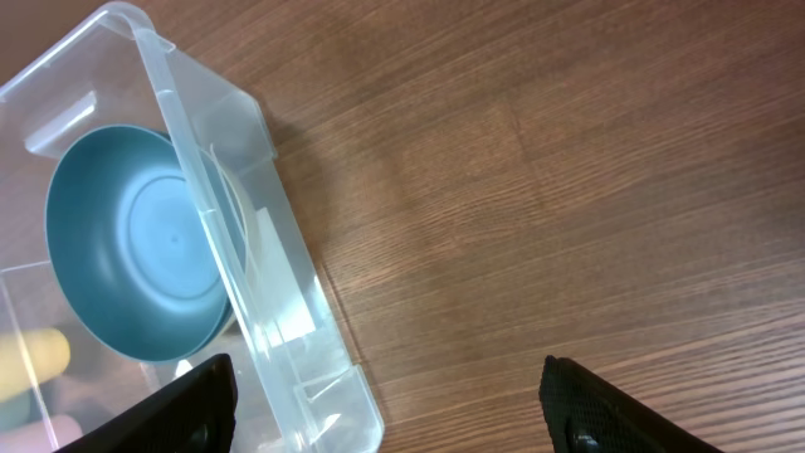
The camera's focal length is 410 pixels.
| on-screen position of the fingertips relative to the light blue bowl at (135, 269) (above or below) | below |
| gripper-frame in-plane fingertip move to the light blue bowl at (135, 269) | left 25.9 centimetres and down 13.2 centimetres |
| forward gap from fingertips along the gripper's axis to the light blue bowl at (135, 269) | 26.7 centimetres |
